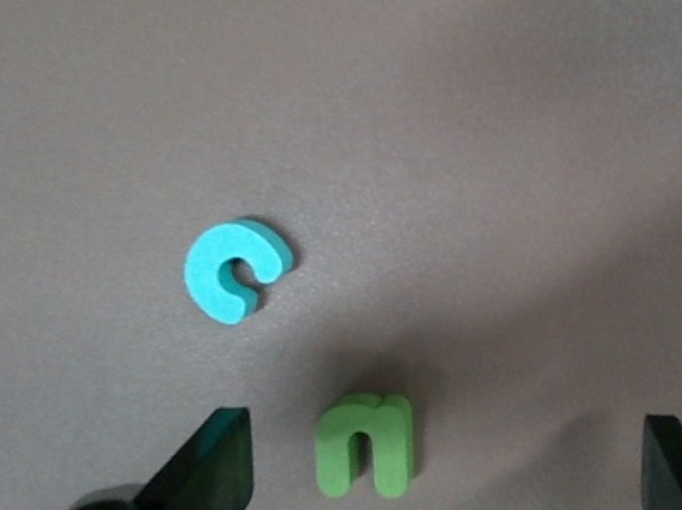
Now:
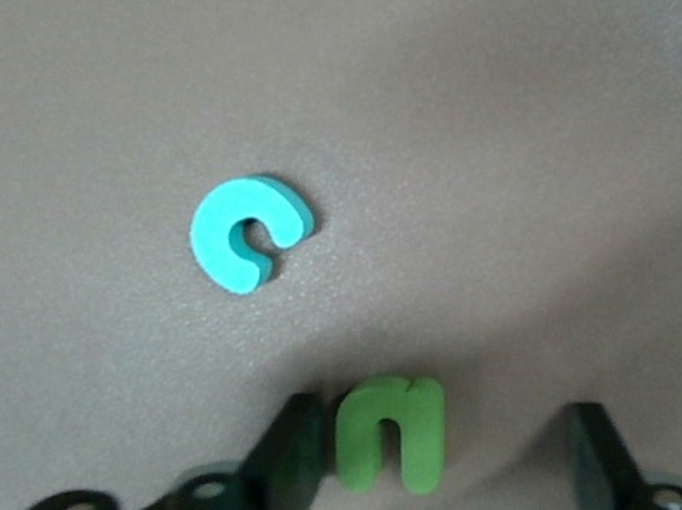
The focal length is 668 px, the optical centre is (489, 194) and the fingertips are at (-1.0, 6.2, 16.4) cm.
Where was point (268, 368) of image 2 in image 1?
[257, 388]
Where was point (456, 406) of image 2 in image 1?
[428, 416]
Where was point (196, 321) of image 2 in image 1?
[193, 348]
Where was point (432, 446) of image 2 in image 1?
[401, 455]
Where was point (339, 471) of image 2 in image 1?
[317, 481]
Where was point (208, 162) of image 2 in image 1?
[199, 207]
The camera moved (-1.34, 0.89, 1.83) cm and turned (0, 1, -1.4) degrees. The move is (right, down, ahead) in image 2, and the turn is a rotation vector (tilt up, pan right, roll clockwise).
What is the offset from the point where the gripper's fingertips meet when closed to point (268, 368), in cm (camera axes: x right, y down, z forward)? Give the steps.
In image 1: (257, 388)
Lens distortion: small
With the camera's turn undone = (257, 388) rotated by (0, -1, 1.4) degrees = (239, 383)
Disparity in x = 239 - 268 = -29 px
Pixels from centre = 239 - 489 = -250 px
Depth = (focal length · move right - pixels from centre · move ahead) / disparity = (668 · (-1.34) - (-250) · 1.83) / (-29) = (-895.12 - (-457.5)) / (-29) = -437.62 / (-29) = 15.1 cm
Right of the camera = (x - centre x) · depth / focal length = (268 - 489) · 15.1 / 668 = -5.0 cm
Down from the camera = (y - centre y) · depth / focal length = (368 - 194) · 15.1 / 668 = 3.9 cm
From the fingertips = (right, down, depth) - fingertips = (-5.0, 3.9, 15.1) - (-1.0, 6.2, 16.4) = (-4.0, -2.3, -1.3) cm
Between the fingers? no
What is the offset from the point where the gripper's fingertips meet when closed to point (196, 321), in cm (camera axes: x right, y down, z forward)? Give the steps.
In image 1: (193, 348)
Lens distortion: small
With the camera's turn undone = (193, 348) rotated by (0, -1, 1.4) degrees = (175, 342)
Disparity in x = 175 - 196 = -21 px
Pixels from centre = 175 - 489 = -314 px
Depth = (focal length · move right - pixels from centre · move ahead) / disparity = (668 · (-1.34) - (-314) · 1.83) / (-21) = (-895.12 - (-574.62)) / (-21) = -320.5 / (-21) = 15.3 cm
Right of the camera = (x - centre x) · depth / focal length = (196 - 489) · 15.3 / 668 = -6.7 cm
Down from the camera = (y - centre y) · depth / focal length = (321 - 194) · 15.3 / 668 = 2.9 cm
From the fingertips = (right, down, depth) - fingertips = (-6.7, 2.9, 15.3) - (-1.0, 6.2, 16.4) = (-5.7, -3.3, -1.1) cm
Between the fingers? no
